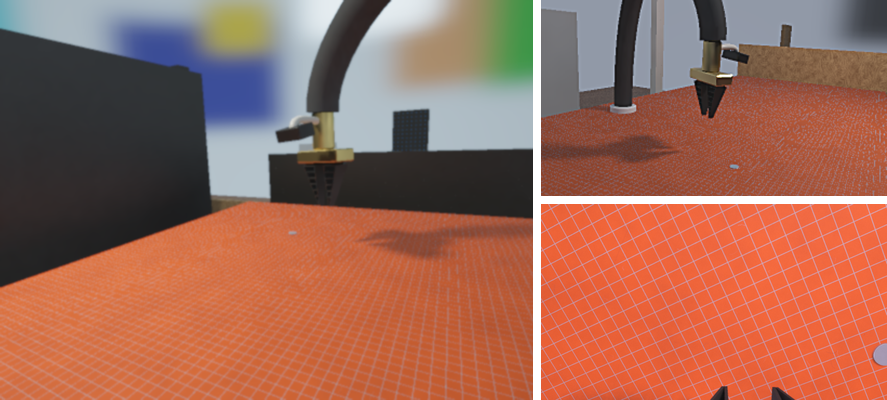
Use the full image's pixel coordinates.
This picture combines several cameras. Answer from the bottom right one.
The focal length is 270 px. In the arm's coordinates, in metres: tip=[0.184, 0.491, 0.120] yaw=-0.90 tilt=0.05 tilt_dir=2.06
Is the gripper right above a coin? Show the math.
Coin: pixel (881, 354)
Spot straight below the gripper: (743, 340)
Error right in the picture ≈ 0.115 m
Error up in the picture ≈ -0.007 m
Picture right, in the arm's axes = (cos(yaw), sin(yaw)) = (cos(-0.90), sin(-0.90)) = (0.622, -0.783)
Picture up, in the arm's axes = (-sin(yaw), cos(yaw)) = (0.783, 0.622)
Move = error right × picture right + error up × picture up = 0.115 × (0.622, -0.783) + (-0.007) × (0.783, 0.622) = (0.066, -0.094) m
New position = tip + move = (0.184, 0.491) + (0.066, -0.094) = (0.250, 0.397) m
Length of the move = √(0.066² + (-0.094)²) = 0.115 m
Lined up (within 0.02 m)? 0.115 ≥ 0.02, so no
